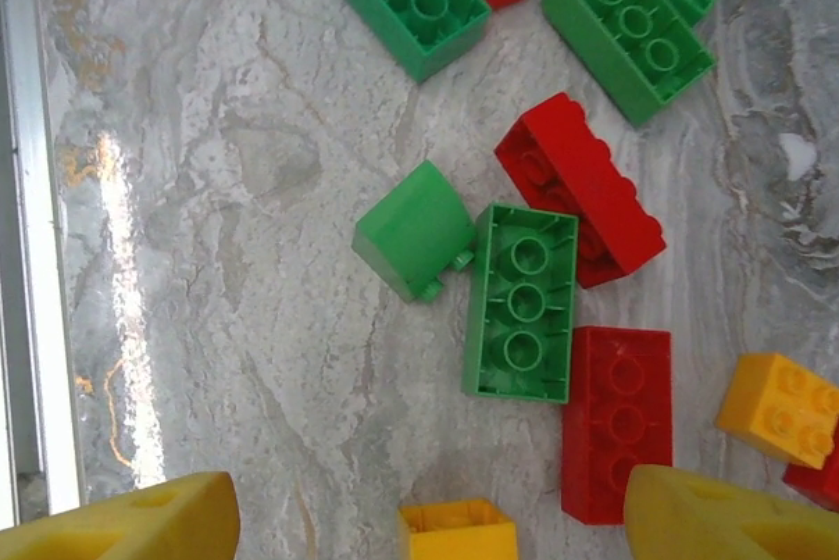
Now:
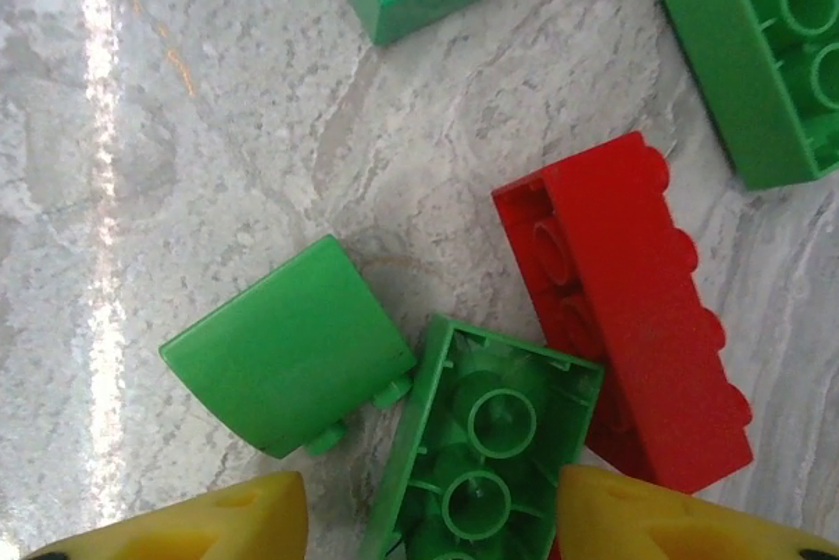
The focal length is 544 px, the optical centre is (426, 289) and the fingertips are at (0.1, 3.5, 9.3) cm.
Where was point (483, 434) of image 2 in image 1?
[521, 264]
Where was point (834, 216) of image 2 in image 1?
[692, 136]
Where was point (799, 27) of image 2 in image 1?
[633, 34]
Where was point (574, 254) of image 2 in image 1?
[546, 154]
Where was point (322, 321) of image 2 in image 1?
[430, 204]
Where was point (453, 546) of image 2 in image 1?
[518, 327]
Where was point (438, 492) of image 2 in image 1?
[502, 301]
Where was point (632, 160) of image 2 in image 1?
[564, 106]
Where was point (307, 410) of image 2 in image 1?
[427, 258]
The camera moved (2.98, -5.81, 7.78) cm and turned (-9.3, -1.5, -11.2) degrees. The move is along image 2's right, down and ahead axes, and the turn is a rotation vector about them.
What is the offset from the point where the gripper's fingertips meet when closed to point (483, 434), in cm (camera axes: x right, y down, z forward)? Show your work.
Match in image 1: (521, 264)
Lens distortion: small
Corrected for the turn = (521, 264) rotated by (9.3, 1.5, 11.2) degrees = (549, 195)
Parallax in y = 195 − 434 = -239 px
Pixels from centre = 195 − 289 = -94 px
Depth = (focal length × move down − pixels from centre × move ahead) / parallax = (544 × (-5.81) − (-94) × 7.78) / (-239) = (-3160.64 − (-731.32)) / (-239) = -2429.32 / (-239) = 10.2 cm
Right of the camera = (x − centre x) × depth / focal length = (483 − 426) × 10.2 / 544 = 1.1 cm
Down from the camera = (y − centre y) × depth / focal length = (434 − 289) × 10.2 / 544 = 2.7 cm
From the fingertips = (right, down, depth) − fingertips = (1.1, 2.7, 10.2) − (0.1, 3.5, 9.3) = (1.0, -0.8, 0.9) cm
Between the fingers? maybe
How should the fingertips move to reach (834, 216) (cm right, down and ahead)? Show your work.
Match in image 1: (692, 136)
Lens distortion: small
Corrected for the turn = (692, 136) rotated by (9.3, 1.5, 11.2) degrees = (760, 94)
Parallax in y = 94 − 216 = -122 px
Pixels from centre = 94 − 289 = -195 px
Depth = (focal length × move down − pixels from centre × move ahead) / parallax = (544 × (-5.81) − (-195) × 7.78) / (-122) = (-3160.64 − (-1517.1)) / (-122) = -1643.54 / (-122) = 13.5 cm
Right of the camera ≈ 10.3 cm
Down from the camera ≈ -1.8 cm
From the fingertips = (right, down, depth) − fingertips = (10.3, -1.8, 13.5) − (0.1, 3.5, 9.3) = (10.2, -5.3, 4.2) cm
Between the fingers? no
